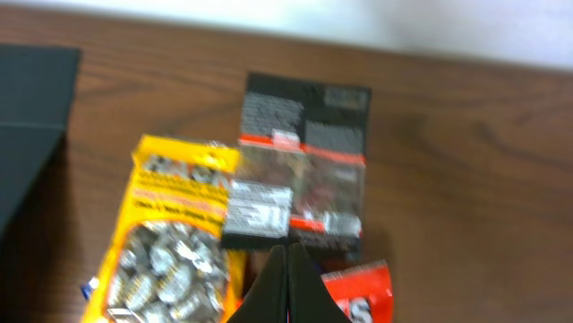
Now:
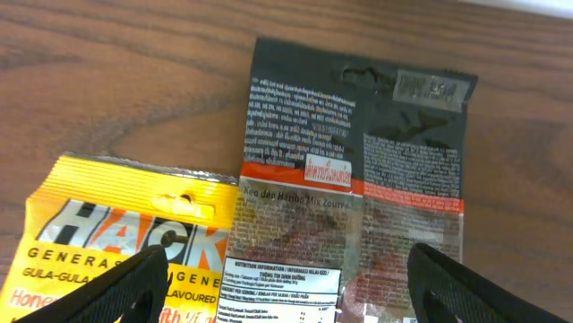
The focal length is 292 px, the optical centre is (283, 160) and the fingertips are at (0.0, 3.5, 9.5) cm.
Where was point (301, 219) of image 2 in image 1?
[272, 164]
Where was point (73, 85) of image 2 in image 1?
[151, 99]
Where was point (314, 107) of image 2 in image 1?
[279, 108]
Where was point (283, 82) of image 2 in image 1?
[262, 95]
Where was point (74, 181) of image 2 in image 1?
[152, 147]
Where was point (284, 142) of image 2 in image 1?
[263, 126]
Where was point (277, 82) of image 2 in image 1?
[259, 96]
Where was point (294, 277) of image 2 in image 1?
[267, 192]
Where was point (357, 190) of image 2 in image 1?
[302, 150]
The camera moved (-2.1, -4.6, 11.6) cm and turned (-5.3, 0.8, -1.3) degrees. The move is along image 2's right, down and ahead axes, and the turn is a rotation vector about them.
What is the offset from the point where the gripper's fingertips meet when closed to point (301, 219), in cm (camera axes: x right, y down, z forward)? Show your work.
In image 1: (272, 164)
Lens distortion: small
With the camera's turn undone = (272, 164) rotated by (5.3, -0.8, 1.3) degrees = (268, 137)
Shift in y = 137 − 219 = -82 px
Pixels from centre = 137 − 160 = -23 px
Depth = (focal length × move down − pixels from centre × move ahead) ÷ shift = (292 × (-4.6) − (-23) × 11.6) ÷ (-82) = (-1343.2 − (-266.8)) ÷ (-82) = -1076.4 ÷ (-82) = 13.1 cm
Right of the camera = (x − centre x) × depth ÷ focal length = (301 − 283) × 13.1 ÷ 292 = 0.8 cm
Down from the camera = (y − centre y) × depth ÷ focal length = (219 − 160) × 13.1 ÷ 292 = 2.6 cm
Offset = (right, down, depth) − fingertips = (0.8, 2.6, 13.1) − (0.0, 3.5, 9.5) = (0.8, -0.9, 3.6) cm
Between the fingers? no
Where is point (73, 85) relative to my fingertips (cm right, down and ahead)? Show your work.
In image 1: (151, 99)
Lens distortion: small
With the camera's turn undone = (151, 99) rotated by (5.3, -0.8, 1.3) degrees = (144, 67)
Shift in x = 144 − 73 = 71 px
Pixels from centre = 144 − 283 = -139 px
Depth = (focal length × move right − pixels from centre × move ahead) ÷ shift = (292 × (-2.1) − (-139) × 11.6) ÷ 71 = (-613.2 − (-1612.4)) ÷ 71 = 999.2 ÷ 71 = 14.1 cm
Right of the camera = (x − centre x) × depth ÷ focal length = (73 − 283) × 14.1 ÷ 292 = -10.1 cm
Down from the camera = (y − centre y) × depth ÷ focal length = (85 − 160) × 14.1 ÷ 292 = -3.6 cm
Offset = (right, down, depth) − fingertips = (-10.1, -3.6, 14.1) − (0.0, 3.5, 9.5) = (-10.1, -7.1, 4.6) cm
Between the fingers? no
